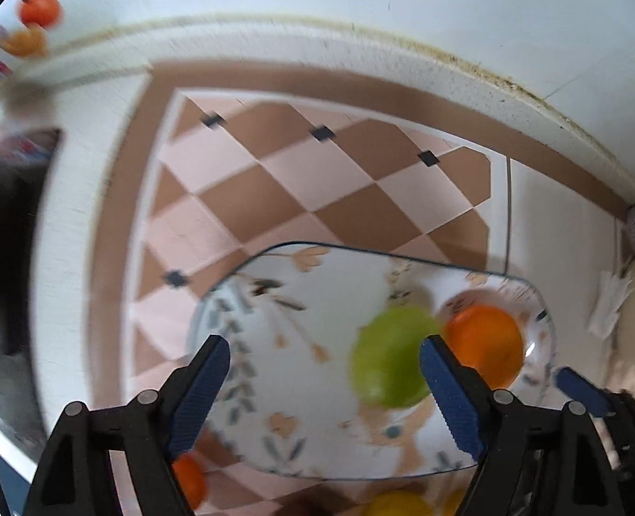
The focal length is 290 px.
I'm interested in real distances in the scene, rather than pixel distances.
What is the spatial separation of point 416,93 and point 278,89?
0.111 meters

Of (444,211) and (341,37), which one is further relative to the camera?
(444,211)

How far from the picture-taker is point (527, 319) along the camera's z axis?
0.181 meters

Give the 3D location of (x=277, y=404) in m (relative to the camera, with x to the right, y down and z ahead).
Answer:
(-0.027, 0.099, 0.175)

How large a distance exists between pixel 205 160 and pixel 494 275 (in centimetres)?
21.9

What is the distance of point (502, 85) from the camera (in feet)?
0.536

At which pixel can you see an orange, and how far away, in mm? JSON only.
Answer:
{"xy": [484, 344], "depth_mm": 141}

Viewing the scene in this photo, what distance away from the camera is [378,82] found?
0.195m

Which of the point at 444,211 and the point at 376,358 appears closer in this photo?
the point at 376,358

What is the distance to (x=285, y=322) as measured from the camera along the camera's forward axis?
0.178m

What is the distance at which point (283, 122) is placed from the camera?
0.630ft

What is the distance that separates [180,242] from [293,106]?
129 millimetres

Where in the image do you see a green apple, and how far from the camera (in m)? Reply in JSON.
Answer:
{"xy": [391, 357], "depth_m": 0.134}

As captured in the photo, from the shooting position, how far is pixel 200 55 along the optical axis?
0.178 meters

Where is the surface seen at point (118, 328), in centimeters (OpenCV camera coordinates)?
(-15.3, 5.3, 17.6)

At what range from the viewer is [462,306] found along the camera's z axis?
0.603 feet

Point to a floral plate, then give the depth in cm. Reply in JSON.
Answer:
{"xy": [321, 297], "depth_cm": 17.9}

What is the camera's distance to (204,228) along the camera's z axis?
185 millimetres

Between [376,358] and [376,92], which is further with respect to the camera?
[376,92]

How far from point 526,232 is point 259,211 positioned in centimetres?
22.5
